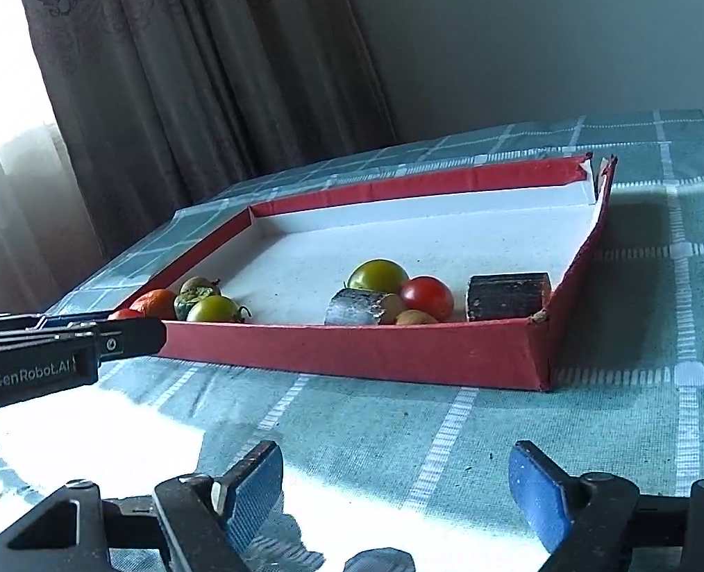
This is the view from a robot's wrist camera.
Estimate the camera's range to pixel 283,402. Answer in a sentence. From where the picture was taken, pixel 283,402 is about 24.9 centimetres away.
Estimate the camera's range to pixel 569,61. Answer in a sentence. From where the picture was taken, pixel 569,61 is about 100.4 centimetres away.
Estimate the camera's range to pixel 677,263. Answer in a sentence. From where the picture was taken, pixel 677,263 is about 23.4 centimetres away.
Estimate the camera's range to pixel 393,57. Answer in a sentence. From where the picture was taken, pixel 393,57 is about 130.2 centimetres away.
